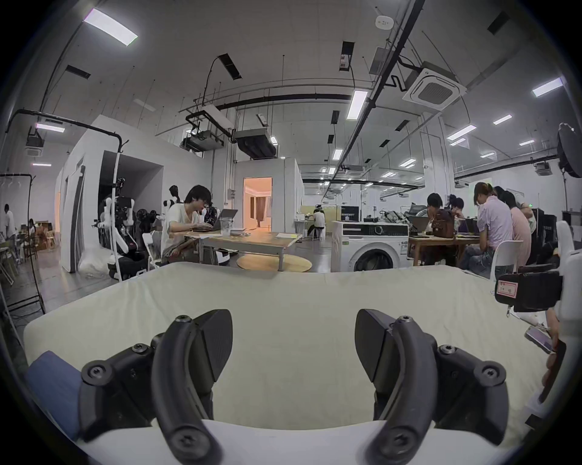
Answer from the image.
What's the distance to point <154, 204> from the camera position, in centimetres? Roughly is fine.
374 centimetres
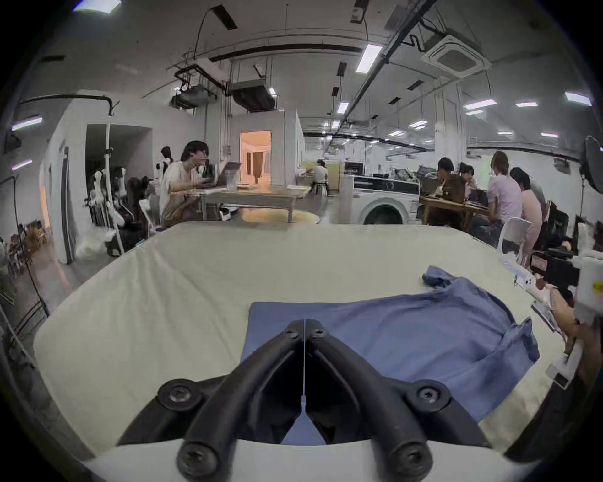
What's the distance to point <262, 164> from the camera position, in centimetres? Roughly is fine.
599 centimetres
